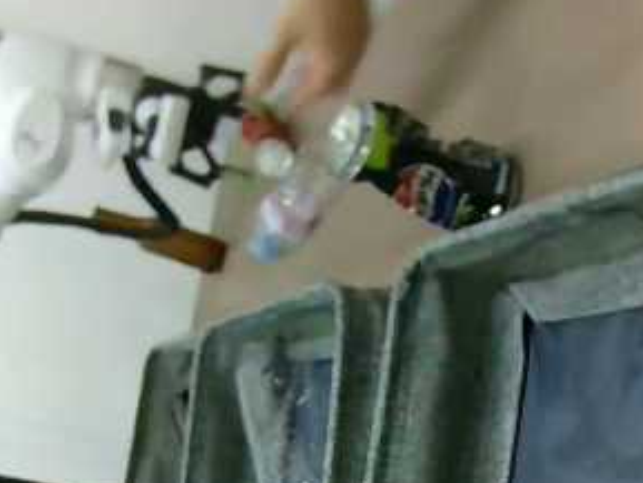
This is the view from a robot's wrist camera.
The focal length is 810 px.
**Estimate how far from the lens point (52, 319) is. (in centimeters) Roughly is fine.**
Its depth is about 156cm.

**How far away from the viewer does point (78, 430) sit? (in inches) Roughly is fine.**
59in, roughly.

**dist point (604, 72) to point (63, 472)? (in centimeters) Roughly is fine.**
About 130cm.

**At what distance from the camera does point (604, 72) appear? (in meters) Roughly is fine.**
Roughly 0.50m.

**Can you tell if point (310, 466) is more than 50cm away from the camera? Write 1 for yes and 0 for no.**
1

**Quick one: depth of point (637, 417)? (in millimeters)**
It's about 387mm away.

